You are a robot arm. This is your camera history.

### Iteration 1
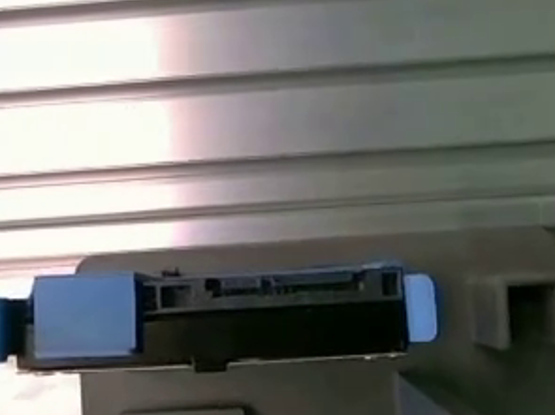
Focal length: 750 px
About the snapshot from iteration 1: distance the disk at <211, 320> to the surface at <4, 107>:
22 centimeters

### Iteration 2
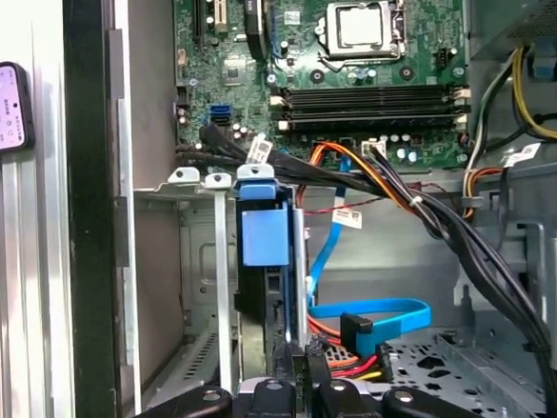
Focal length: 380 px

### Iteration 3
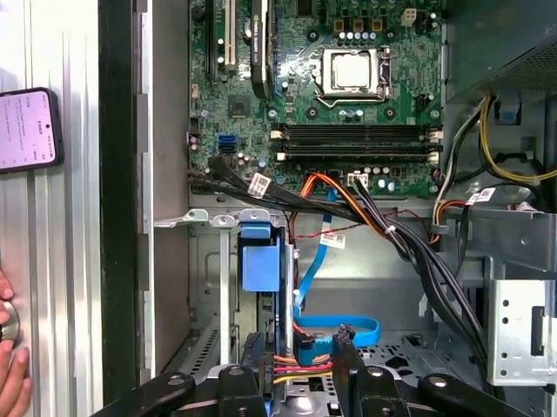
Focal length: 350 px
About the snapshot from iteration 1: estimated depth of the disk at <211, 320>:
19 centimeters
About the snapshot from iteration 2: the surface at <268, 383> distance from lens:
11 centimeters

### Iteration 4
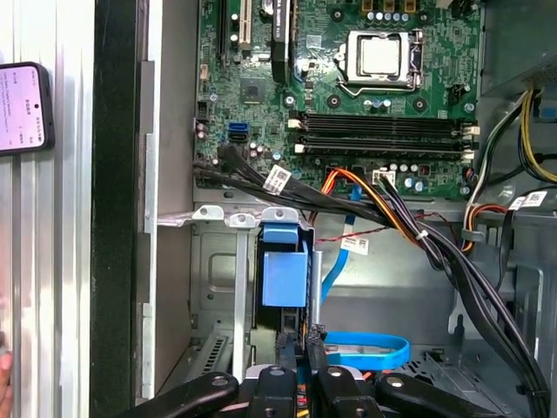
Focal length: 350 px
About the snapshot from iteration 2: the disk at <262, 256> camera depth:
18 centimeters
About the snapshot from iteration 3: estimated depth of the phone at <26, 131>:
34 centimeters
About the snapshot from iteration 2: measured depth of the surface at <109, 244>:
16 centimeters
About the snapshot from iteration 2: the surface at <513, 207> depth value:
25 centimeters
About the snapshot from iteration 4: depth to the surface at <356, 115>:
29 centimeters
